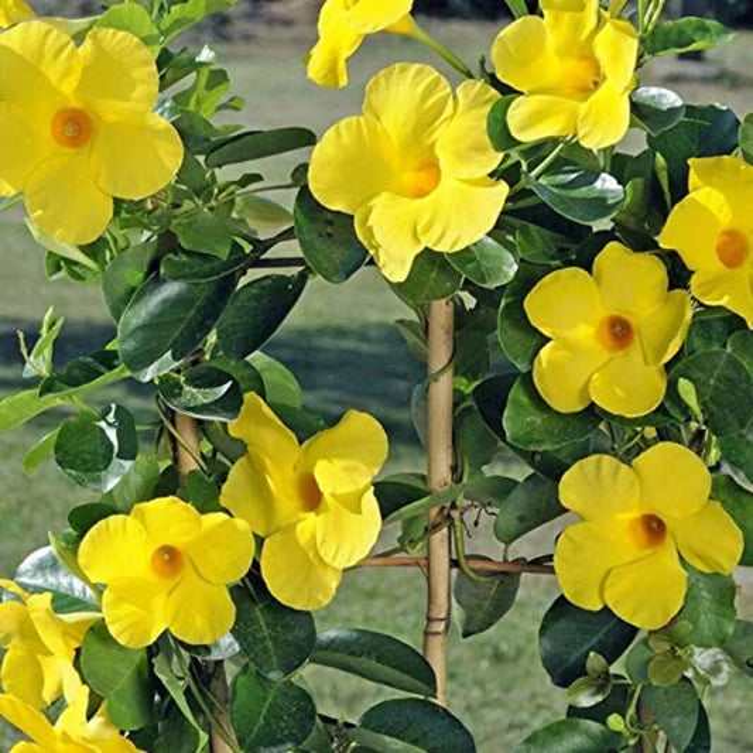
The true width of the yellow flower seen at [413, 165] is 7.5 cm.
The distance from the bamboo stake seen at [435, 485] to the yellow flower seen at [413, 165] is 15.2 cm.
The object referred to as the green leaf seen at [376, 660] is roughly 5.1 cm long.
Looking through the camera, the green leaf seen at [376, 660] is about 103.4 cm away.
